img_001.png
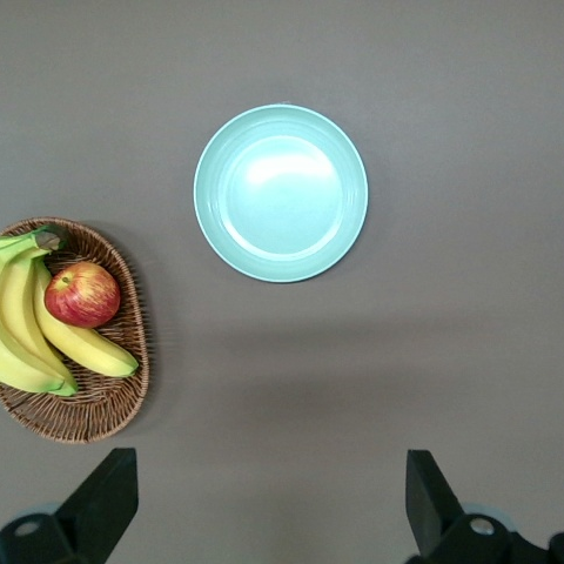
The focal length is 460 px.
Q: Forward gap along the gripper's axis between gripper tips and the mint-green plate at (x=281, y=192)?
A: 38.1 cm
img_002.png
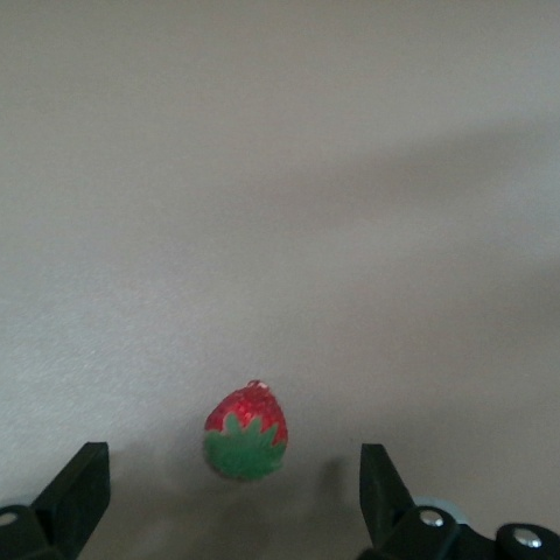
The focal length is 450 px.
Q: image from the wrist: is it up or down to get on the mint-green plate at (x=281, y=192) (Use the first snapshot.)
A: Up
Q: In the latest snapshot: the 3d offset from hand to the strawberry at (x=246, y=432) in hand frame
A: Right: 0.4 cm, up: 1.0 cm, back: 0.2 cm
